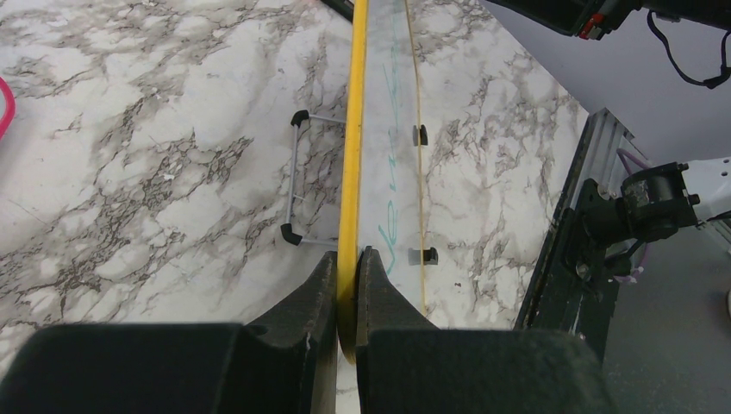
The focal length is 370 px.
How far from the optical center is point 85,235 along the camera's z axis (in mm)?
295

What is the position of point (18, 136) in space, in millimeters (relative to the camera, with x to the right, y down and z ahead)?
(-284, -60, 299)

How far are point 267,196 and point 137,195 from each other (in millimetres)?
113

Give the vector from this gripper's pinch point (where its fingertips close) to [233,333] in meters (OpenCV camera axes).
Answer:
(-0.006, -0.007, -0.114)

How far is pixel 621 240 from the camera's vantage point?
53.9cm

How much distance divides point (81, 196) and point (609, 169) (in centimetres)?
77.7

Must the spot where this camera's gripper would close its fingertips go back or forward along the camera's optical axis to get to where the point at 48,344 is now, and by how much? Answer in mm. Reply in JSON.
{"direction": "back", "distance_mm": 114}

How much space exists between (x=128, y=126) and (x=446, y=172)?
36.3cm

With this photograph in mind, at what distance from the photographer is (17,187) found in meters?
0.286

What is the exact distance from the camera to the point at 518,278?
0.491 m

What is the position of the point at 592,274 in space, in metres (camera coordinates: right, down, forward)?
(0.330, 0.094, 0.547)

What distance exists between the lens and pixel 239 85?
406mm

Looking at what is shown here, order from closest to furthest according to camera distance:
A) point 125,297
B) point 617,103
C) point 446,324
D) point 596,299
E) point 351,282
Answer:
point 351,282
point 125,297
point 446,324
point 596,299
point 617,103

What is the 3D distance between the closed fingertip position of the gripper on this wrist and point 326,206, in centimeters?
25.6

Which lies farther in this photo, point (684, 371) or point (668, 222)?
point (684, 371)

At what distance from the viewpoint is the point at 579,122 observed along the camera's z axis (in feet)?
2.316

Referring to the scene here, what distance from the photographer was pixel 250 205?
0.364m

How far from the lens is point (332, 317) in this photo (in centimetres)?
8.2

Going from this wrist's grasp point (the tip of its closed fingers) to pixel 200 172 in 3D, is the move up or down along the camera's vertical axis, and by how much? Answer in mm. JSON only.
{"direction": "up", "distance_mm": 56}

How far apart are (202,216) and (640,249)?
0.688m

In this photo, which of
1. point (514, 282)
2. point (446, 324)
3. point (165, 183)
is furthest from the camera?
point (514, 282)

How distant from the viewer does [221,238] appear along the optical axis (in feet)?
1.120

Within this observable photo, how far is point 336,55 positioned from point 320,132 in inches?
4.96

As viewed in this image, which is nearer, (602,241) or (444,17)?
(602,241)

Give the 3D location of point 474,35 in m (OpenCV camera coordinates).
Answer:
(0.185, -0.308, 0.651)

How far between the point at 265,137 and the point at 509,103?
0.424m

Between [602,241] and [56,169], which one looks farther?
[602,241]
